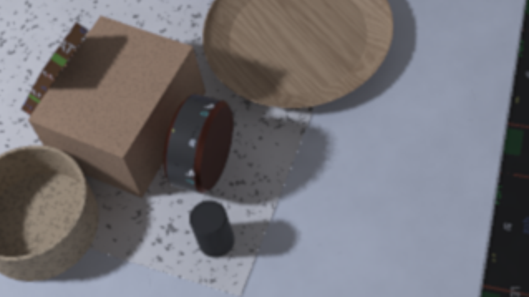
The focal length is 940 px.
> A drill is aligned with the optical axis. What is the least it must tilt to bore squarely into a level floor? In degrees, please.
31
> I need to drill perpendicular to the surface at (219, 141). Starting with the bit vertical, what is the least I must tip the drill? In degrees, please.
90
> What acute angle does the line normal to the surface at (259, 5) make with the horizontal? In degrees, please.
89
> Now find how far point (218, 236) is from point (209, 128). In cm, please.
9
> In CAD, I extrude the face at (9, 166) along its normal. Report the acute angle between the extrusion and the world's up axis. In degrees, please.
89
